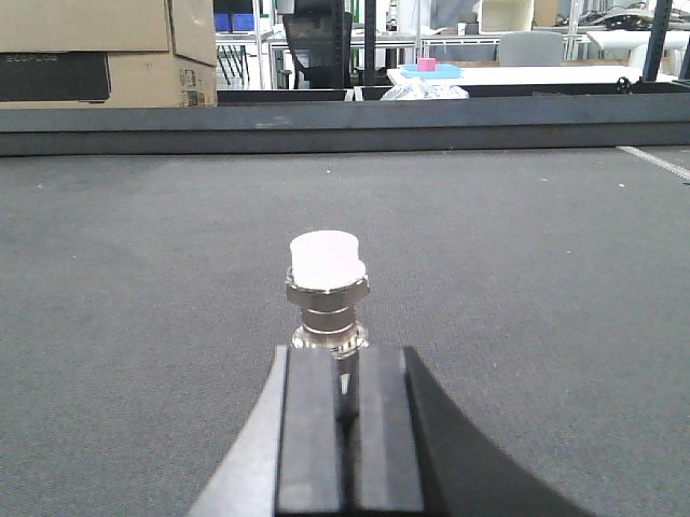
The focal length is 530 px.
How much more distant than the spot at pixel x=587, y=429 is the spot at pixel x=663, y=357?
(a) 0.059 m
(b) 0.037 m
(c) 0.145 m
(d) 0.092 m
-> (a) 0.059 m
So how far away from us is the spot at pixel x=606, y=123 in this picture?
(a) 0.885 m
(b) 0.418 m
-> (a) 0.885 m
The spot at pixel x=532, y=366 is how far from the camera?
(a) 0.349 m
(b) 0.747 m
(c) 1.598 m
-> (a) 0.349 m
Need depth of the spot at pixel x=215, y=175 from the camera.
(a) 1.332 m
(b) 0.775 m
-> (b) 0.775 m
